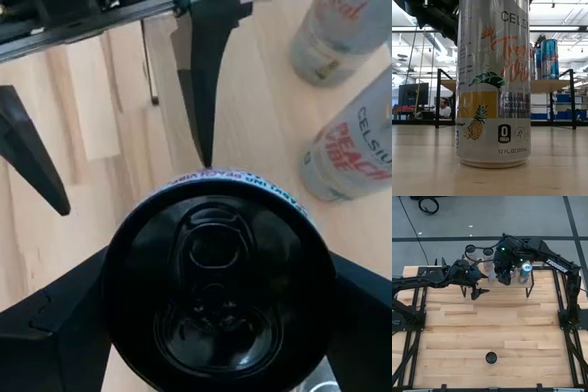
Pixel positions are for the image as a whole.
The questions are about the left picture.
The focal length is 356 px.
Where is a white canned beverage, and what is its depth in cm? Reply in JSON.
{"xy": [217, 294], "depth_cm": 8.5}
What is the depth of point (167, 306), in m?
0.09
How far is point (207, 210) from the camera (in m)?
0.09
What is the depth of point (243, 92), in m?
0.28
